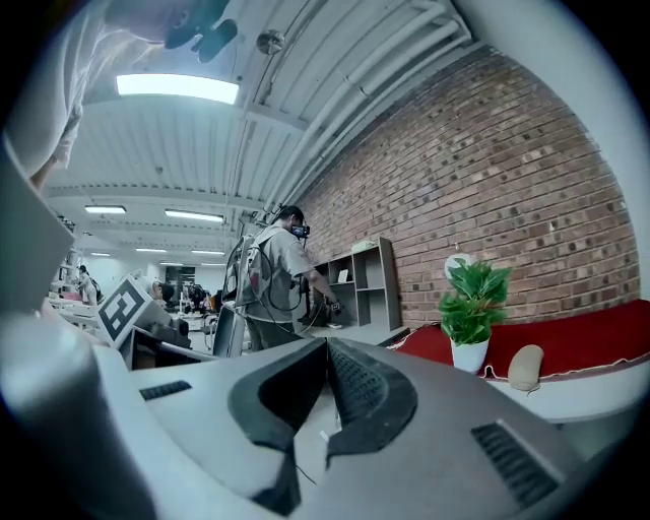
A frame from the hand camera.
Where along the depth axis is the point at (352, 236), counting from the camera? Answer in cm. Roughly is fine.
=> 137 cm.
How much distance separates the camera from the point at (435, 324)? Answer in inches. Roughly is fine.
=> I'd say 27 in.
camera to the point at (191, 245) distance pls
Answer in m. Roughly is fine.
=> The depth is 3.68 m.
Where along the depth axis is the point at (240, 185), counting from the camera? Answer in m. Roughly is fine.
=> Maybe 2.42 m.
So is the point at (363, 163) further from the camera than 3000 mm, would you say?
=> No.
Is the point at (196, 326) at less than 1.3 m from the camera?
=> No.
